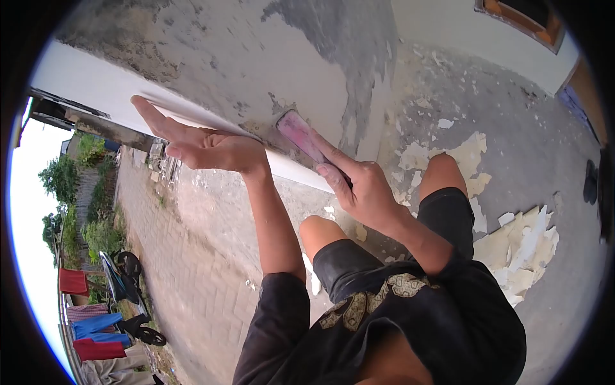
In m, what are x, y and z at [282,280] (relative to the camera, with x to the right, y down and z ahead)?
(-0.048, 0.140, 0.291)

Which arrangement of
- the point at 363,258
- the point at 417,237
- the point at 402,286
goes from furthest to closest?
the point at 363,258, the point at 402,286, the point at 417,237

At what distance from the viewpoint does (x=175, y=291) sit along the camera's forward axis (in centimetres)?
149.8

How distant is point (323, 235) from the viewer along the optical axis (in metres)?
0.61

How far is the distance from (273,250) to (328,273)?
1.046ft

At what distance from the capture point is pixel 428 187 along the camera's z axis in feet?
1.59

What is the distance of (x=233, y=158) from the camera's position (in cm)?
15.8

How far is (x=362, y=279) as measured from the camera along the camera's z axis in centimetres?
47.8

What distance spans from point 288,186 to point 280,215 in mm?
757

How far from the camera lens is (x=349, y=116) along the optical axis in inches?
15.40

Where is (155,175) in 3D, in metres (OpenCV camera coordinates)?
(-2.093, -0.242, 1.992)

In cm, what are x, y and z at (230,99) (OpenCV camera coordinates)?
(-7.3, -8.3, 14.9)

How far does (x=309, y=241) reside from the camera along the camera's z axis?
64.4 cm

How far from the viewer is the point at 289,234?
0.965 ft

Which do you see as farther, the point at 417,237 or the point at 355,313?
the point at 355,313

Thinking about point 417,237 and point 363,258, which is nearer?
point 417,237

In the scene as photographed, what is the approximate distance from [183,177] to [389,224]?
1.89 meters

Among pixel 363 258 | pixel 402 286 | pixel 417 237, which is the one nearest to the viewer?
pixel 417 237

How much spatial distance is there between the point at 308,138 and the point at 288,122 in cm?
3.0

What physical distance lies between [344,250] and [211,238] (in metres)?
1.11

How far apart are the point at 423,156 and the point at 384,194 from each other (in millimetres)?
581

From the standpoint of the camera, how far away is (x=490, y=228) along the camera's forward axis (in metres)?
0.52
